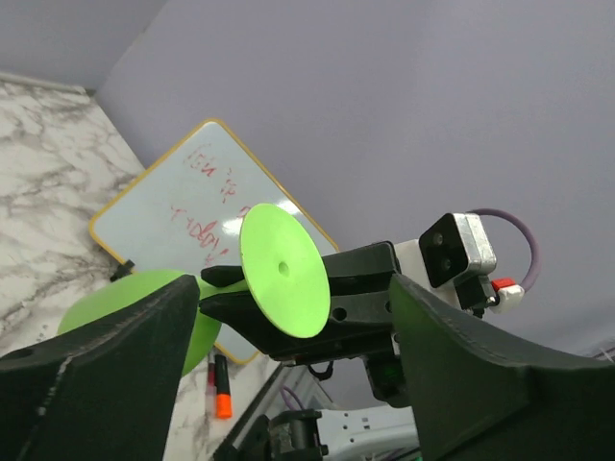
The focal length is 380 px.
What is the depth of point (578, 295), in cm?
66.8
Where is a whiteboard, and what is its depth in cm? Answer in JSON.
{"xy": [176, 218], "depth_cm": 61.7}
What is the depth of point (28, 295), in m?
0.468
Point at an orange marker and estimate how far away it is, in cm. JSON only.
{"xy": [223, 388], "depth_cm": 60.8}
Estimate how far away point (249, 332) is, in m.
0.237
